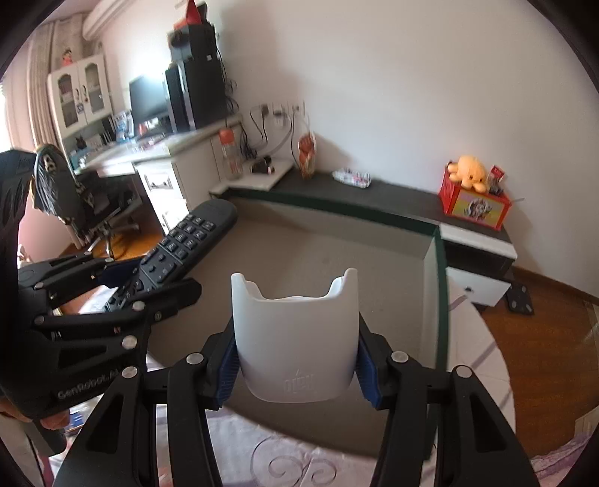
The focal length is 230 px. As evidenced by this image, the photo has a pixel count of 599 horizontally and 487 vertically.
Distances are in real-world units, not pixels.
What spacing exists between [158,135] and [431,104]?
141.2cm

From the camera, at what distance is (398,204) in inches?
36.05

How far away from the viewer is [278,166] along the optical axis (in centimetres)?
115.6

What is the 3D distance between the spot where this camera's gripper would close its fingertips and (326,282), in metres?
0.120

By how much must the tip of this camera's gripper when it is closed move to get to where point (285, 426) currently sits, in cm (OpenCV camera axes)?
(-0.9, 9.5, 1.4)

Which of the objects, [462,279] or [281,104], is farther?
[281,104]

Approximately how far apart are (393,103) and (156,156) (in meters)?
1.071

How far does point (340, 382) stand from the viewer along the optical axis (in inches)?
3.22

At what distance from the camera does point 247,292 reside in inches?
3.48

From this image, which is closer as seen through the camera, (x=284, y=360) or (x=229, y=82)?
(x=284, y=360)

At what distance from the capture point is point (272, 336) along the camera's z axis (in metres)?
0.081

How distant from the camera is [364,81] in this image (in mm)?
785

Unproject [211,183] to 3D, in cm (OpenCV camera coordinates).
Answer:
(-41.2, -36.0, 105.0)

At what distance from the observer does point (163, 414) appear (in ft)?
0.471

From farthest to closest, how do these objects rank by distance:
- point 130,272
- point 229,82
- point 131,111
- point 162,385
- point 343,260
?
point 131,111 → point 229,82 → point 343,260 → point 130,272 → point 162,385

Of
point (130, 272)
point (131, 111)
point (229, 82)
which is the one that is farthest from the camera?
point (131, 111)

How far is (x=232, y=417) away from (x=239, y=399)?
0.058ft

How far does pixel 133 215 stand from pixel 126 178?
454 millimetres

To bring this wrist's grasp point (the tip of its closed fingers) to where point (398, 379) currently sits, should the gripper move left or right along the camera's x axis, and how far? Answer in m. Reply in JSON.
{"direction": "right", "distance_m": 0.034}

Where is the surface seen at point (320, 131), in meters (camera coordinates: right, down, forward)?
(0.126, -0.629, 1.038)

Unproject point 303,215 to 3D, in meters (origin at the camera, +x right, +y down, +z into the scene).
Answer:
(0.010, -0.051, 0.290)

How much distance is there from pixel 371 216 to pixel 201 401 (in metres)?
0.246

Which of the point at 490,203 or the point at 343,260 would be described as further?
the point at 490,203

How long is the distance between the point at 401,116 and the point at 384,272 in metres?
0.964

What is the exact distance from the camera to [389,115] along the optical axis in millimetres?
857

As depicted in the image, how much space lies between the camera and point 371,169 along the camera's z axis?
1079mm

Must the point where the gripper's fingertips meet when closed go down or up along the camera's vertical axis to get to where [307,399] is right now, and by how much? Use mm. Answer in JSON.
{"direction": "down", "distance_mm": 21}
